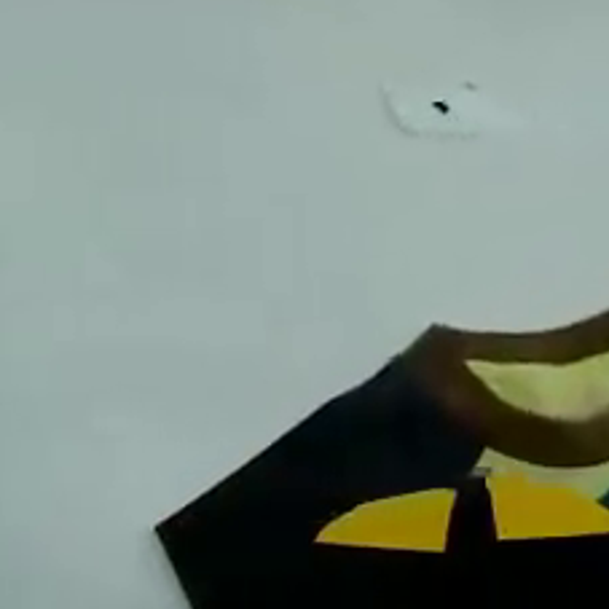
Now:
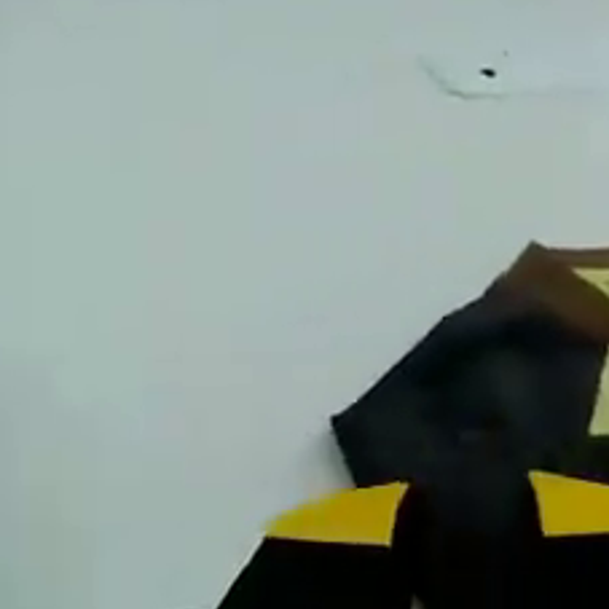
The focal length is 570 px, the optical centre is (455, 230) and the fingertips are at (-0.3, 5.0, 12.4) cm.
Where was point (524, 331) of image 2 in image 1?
[405, 423]
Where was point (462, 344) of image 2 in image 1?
[342, 431]
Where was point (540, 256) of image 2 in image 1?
[440, 338]
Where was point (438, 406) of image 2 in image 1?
[310, 492]
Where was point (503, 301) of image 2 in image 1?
[390, 388]
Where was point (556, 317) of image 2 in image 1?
[438, 412]
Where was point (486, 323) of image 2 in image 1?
[370, 410]
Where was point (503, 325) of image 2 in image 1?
[385, 415]
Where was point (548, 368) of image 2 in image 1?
[421, 465]
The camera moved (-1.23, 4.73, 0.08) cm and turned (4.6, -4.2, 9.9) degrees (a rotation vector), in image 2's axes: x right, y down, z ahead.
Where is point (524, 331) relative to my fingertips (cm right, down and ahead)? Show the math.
Same point in image 1: (405, 423)
Lens distortion: small
Without the rotation = (405, 423) rotated by (-4.6, 4.2, -9.9) degrees = (485, 477)
Disparity in y = 477 - 331 = 146 px
Pixels from centre = 477 - 230 = 247 px
Depth = (focal length * move down - pixels from centre * move ahead) / disparity = (570 * 4.73 - 247 * 0.08) / 146 = (2696.1 - 19.76) / 146 = 2676.34 / 146 = 18.3 cm
Right of the camera = (x - centre x) * depth / focal length = (524 - 455) * 18.3 / 570 = 2.2 cm
Down from the camera = (y - centre y) * depth / focal length = (331 - 230) * 18.3 / 570 = 3.2 cm
From the fingertips = (right, down, depth) - fingertips = (2.2, 3.2, 18.3) - (-0.3, 5.0, 12.4) = (2.5, -1.8, 5.9) cm
Between the fingers? no
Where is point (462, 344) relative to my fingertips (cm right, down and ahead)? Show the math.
Same point in image 1: (342, 431)
Lens distortion: large, but it mostly cancels out here
Without the rotation = (342, 431) rotated by (-4.6, 4.2, -9.9) degrees = (423, 495)
Disparity in y = 495 - 344 = 151 px
Pixels from centre = 495 - 230 = 265 px
Depth = (focal length * move down - pixels from centre * move ahead) / disparity = (570 * 4.73 - 265 * 0.08) / 151 = (2696.1 - 21.2) / 151 = 2674.9 / 151 = 17.7 cm
Right of the camera = (x - centre x) * depth / focal length = (462 - 455) * 17.7 / 570 = 0.2 cm
Down from the camera = (y - centre y) * depth / focal length = (344 - 230) * 17.7 / 570 = 3.5 cm
From the fingertips = (right, down, depth) - fingertips = (0.2, 3.5, 17.7) - (-0.3, 5.0, 12.4) = (0.5, -1.5, 5.3) cm
Between the fingers? no
